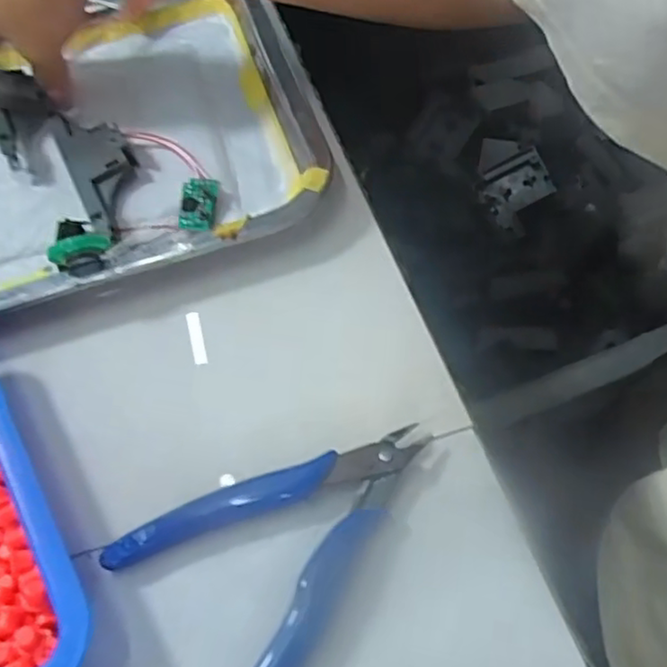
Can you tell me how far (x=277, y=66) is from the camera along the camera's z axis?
0.384 m

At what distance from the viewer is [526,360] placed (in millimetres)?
592

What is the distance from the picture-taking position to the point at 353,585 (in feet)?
0.755

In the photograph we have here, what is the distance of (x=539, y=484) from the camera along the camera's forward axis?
443 millimetres

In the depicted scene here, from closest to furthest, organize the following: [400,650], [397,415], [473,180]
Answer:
[400,650] → [397,415] → [473,180]

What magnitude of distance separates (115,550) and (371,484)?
95mm

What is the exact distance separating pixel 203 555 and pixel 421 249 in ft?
1.625

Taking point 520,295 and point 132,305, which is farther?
point 520,295

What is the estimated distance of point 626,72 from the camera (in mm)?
256

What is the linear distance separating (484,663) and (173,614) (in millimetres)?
107

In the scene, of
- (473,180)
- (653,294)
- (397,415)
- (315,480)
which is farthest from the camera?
(473,180)

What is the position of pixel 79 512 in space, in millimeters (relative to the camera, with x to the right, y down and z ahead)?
(-99, 70, 258)

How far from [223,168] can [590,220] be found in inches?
19.24

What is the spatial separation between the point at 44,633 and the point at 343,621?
100 mm

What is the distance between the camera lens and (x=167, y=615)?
23.4 centimetres

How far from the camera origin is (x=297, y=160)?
34.8cm

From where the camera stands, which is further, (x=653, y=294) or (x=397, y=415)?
(x=653, y=294)

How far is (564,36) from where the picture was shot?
268mm

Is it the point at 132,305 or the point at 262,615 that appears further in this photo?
the point at 132,305

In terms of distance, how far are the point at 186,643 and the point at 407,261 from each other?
0.503m

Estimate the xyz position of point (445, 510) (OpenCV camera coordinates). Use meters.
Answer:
(0.040, 0.063, 0.238)

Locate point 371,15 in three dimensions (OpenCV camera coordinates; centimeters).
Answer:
(1.9, -16.1, 33.6)

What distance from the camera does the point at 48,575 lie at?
226 millimetres
